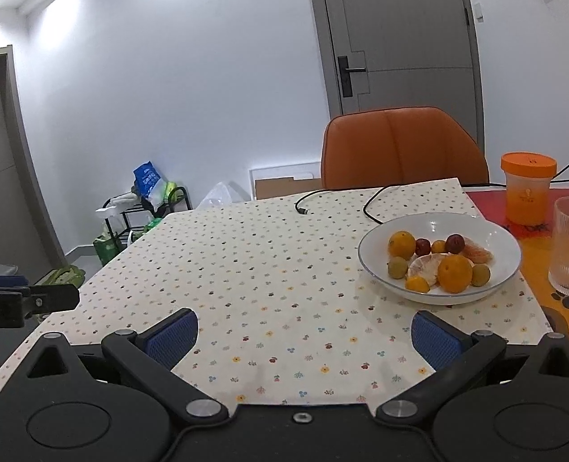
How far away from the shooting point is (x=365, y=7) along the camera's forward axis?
1.452m

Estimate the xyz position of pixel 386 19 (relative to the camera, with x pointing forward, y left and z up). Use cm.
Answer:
(145.8, -52.6, 112.9)

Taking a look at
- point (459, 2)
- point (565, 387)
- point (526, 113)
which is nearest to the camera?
point (565, 387)

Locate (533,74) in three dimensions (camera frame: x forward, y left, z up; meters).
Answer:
(0.902, -0.933, 0.602)

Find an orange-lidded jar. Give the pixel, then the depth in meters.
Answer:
[527, 187], 0.414 meters

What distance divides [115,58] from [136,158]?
73.2cm

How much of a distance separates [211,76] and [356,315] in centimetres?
182.4

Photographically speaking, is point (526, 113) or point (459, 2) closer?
point (526, 113)

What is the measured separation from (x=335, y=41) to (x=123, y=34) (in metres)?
1.380

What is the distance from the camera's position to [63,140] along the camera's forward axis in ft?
7.094

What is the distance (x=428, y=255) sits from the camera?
37.5 centimetres

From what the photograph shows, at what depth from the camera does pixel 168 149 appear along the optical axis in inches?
80.02

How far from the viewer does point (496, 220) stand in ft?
1.575

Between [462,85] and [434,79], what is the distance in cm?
17.1

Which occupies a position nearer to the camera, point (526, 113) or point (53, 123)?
point (526, 113)

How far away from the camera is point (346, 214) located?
59.8 cm

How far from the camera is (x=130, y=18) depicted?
5.543 ft

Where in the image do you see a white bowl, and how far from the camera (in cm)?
[504,236], 35.7 cm

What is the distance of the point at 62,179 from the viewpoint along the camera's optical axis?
7.611ft
